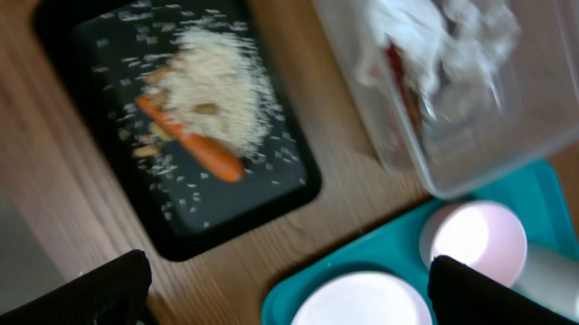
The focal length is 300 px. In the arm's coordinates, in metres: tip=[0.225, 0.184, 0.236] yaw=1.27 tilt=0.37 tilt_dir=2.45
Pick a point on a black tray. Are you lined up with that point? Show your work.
Black tray: at (87, 39)
Spot straight below the gripper: (258, 167)
Offset right in the picture ≈ -0.172 m
Offset up in the picture ≈ 0.132 m
Picture right, in the arm's axes = (cos(yaw), sin(yaw)) = (cos(1.27), sin(1.27)) = (0.296, 0.955)
Picture up, in the arm's axes = (-sin(yaw), cos(yaw)) = (-0.955, 0.296)
Move = offset right × picture right + offset up × picture up = -0.172 × (0.296, 0.955) + 0.132 × (-0.955, 0.296) = (-0.177, -0.125) m
New position = tip + move = (0.225, 0.184) + (-0.177, -0.125) = (0.048, 0.059) m
Distance to move = √((-0.177)² + (-0.125)²) = 0.217 m
Lined up (within 0.02 m)? 0.217 ≥ 0.02, so no
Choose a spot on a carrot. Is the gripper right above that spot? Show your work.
Carrot: at (218, 159)
Spot straight below the gripper: (258, 167)
Offset right in the picture ≈ -0.041 m
Offset up in the picture ≈ 0.012 m
Picture right, in the arm's axes = (cos(yaw), sin(yaw)) = (cos(1.27), sin(1.27)) = (0.296, 0.955)
Picture up, in the arm's axes = (-sin(yaw), cos(yaw)) = (-0.955, 0.296)
Move = offset right × picture right + offset up × picture up = -0.041 × (0.296, 0.955) + 0.012 × (-0.955, 0.296) = (-0.024, -0.036) m
New position = tip + move = (0.225, 0.184) + (-0.024, -0.036) = (0.201, 0.148) m
Distance to move = √((-0.024)² + (-0.036)²) = 0.043 m
Lined up (within 0.02 m)? 0.043 ≥ 0.02, so no
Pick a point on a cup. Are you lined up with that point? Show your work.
Cup: at (473, 231)
Spot straight below the gripper: (258, 167)
Offset right in the picture ≈ 0.270 m
Offset up in the picture ≈ -0.082 m
Picture right, in the arm's axes = (cos(yaw), sin(yaw)) = (cos(1.27), sin(1.27)) = (0.296, 0.955)
Picture up, in the arm's axes = (-sin(yaw), cos(yaw)) = (-0.955, 0.296)
Move = offset right × picture right + offset up × picture up = 0.270 × (0.296, 0.955) + (-0.082) × (-0.955, 0.296) = (0.158, 0.234) m
New position = tip + move = (0.225, 0.184) + (0.158, 0.234) = (0.383, 0.418) m
Distance to move = √(0.158² + 0.234²) = 0.282 m
Lined up (within 0.02 m)? 0.282 ≥ 0.02, so no
